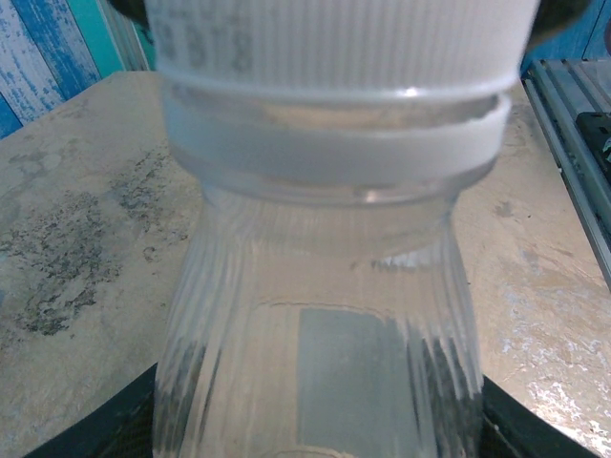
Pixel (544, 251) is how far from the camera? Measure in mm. 288 mm
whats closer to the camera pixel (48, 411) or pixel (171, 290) pixel (48, 411)
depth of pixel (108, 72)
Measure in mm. 711 mm
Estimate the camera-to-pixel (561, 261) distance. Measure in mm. 279 mm
